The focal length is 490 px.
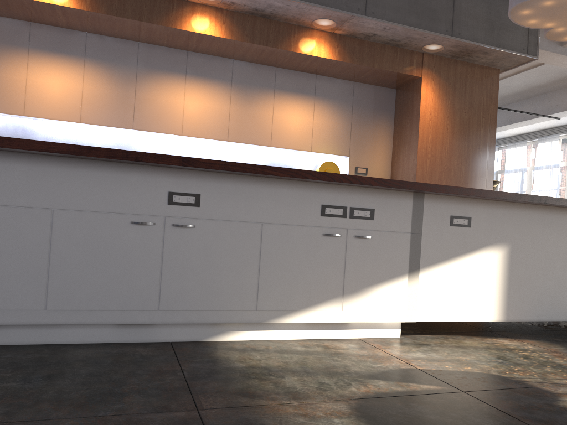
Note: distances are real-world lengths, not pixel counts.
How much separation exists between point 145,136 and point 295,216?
10.1 feet

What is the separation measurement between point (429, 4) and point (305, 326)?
374 cm

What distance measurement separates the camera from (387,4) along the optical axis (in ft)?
15.7

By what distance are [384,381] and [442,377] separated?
0.30 meters

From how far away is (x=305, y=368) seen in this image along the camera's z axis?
224 cm

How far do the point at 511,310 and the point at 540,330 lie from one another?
56 centimetres

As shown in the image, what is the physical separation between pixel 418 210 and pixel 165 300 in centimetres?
159

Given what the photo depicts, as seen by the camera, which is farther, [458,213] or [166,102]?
[166,102]

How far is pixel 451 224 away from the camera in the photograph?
3.13m

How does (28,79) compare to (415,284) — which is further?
(28,79)

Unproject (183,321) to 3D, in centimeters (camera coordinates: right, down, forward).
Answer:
(-63, 51, 255)

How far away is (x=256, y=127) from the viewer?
5.41 meters

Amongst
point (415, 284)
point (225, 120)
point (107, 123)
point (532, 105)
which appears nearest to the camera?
point (415, 284)

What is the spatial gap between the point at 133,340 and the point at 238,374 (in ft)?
2.41

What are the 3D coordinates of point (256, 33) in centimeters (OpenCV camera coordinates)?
(-47, -188, 484)

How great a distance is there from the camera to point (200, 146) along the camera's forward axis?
5436 millimetres

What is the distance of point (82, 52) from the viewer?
4.79 meters

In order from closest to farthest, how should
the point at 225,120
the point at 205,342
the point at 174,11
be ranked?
the point at 205,342, the point at 174,11, the point at 225,120

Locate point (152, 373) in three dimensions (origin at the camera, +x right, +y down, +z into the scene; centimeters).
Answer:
(-63, 62, 204)

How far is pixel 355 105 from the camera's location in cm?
583

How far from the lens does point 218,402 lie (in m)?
1.76

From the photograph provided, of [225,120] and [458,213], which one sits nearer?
[458,213]

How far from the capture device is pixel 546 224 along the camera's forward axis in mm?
3412
